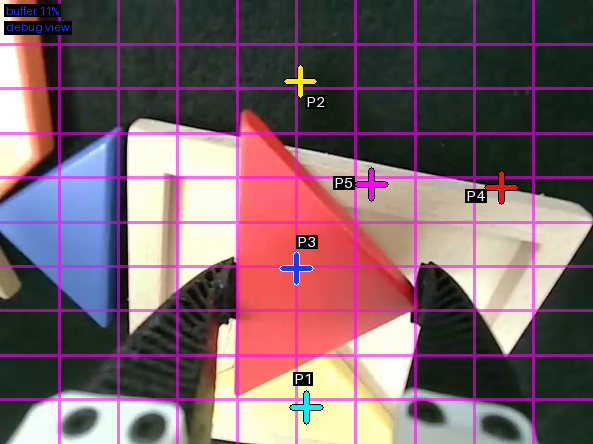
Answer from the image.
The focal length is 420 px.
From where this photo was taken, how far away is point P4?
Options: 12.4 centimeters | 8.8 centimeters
12.4 centimeters
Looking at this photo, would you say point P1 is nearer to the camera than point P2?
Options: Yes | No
No
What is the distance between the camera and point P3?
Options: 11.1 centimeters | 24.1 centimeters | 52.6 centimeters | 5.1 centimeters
11.1 centimeters
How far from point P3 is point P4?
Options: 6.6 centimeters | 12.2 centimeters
6.6 centimeters
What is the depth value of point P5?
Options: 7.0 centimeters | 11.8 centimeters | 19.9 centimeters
11.8 centimeters
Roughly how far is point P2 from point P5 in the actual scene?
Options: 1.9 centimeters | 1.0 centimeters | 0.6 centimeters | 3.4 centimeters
3.4 centimeters
